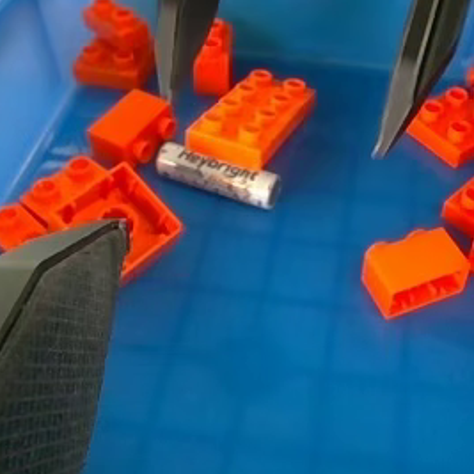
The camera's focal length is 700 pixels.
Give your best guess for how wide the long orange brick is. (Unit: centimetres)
about 3.0 centimetres
